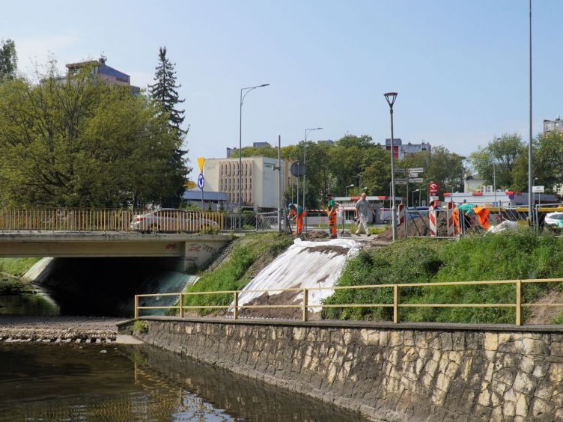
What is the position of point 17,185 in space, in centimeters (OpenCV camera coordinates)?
(-1489, -141, 4240)

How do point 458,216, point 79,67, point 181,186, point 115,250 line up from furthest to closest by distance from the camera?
point 181,186 > point 79,67 > point 115,250 > point 458,216

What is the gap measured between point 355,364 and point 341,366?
1.83 ft

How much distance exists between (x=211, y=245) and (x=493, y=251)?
19220 millimetres

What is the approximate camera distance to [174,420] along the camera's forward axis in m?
15.7

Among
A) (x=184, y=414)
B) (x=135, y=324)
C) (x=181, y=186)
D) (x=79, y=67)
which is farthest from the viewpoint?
(x=181, y=186)

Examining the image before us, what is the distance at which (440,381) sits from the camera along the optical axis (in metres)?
13.8

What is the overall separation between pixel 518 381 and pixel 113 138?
3539 cm

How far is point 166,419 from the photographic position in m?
15.7

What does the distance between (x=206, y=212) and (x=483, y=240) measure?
20.8 meters

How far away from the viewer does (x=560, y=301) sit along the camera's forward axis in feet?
47.2

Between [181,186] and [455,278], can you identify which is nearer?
[455,278]

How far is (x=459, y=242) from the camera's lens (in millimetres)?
19431

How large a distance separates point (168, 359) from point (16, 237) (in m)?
12.1

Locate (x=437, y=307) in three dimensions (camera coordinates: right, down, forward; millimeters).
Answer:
(3384, 2107, 16449)

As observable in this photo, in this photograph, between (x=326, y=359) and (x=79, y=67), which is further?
(x=79, y=67)

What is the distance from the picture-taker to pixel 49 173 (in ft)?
142

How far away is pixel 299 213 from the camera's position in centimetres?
3261

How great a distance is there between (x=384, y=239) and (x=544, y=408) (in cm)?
1560

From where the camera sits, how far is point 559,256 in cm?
1614

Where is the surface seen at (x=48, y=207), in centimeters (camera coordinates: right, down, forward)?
(-1331, -19, 4290)

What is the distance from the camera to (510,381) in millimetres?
12259

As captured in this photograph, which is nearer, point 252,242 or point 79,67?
point 252,242
